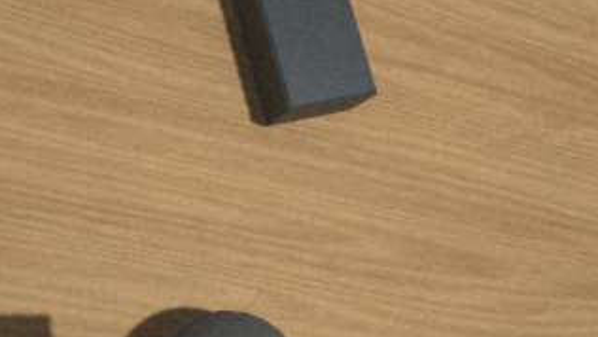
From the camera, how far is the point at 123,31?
0.779 ft

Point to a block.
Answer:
[294,12]

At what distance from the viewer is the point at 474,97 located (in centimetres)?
30.6

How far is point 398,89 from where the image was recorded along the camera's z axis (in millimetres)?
288

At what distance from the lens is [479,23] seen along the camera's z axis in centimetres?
31.6

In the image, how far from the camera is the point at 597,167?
32.9 centimetres

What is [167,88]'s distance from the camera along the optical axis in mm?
241

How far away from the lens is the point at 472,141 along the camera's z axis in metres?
0.30

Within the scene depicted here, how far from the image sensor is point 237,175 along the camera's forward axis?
246mm

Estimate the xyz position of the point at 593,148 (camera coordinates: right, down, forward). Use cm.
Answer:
(14.8, -1.0, 33.1)
